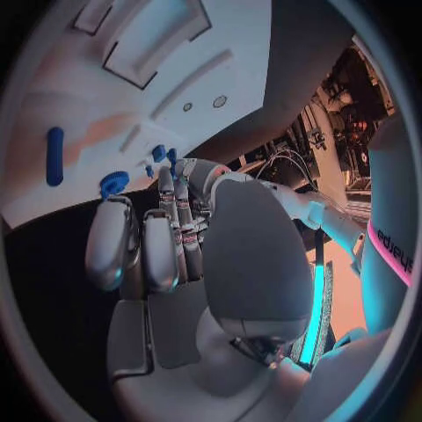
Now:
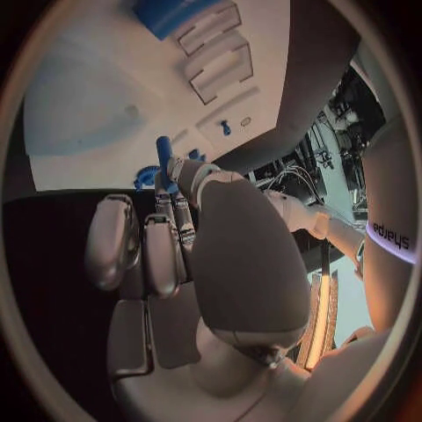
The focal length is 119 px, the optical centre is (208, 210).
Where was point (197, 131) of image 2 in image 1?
[153, 124]
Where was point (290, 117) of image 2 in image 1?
[281, 94]
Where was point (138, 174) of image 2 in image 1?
[101, 184]
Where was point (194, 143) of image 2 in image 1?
[155, 139]
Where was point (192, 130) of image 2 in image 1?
[146, 124]
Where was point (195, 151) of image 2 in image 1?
[158, 148]
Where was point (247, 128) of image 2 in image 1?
[224, 110]
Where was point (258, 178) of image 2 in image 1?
[248, 161]
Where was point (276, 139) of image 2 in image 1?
[264, 121]
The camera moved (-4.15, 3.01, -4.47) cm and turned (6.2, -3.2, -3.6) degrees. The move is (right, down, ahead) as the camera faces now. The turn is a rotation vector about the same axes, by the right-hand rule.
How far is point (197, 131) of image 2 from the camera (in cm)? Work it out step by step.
In image 1: (153, 124)
Lens distortion: too large to triangulate
Depth by eye: about 19.5 cm
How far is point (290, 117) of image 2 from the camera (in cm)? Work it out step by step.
In image 1: (281, 94)
Lens distortion: too large to triangulate
Depth by eye: about 23.4 cm
